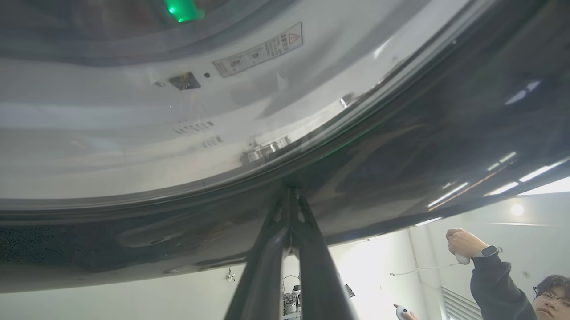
Range to the spot at (94, 301)?
Answer: approx. 521mm
